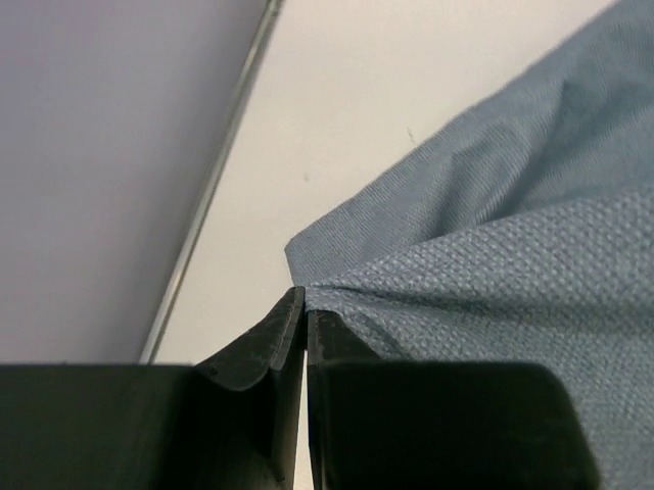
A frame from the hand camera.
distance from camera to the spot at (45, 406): 3.2 cm
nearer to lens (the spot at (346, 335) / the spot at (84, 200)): the spot at (346, 335)
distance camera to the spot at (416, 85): 40.5 cm
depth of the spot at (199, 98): 45.7 cm
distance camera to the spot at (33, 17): 28.5 cm
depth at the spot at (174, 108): 42.3 cm
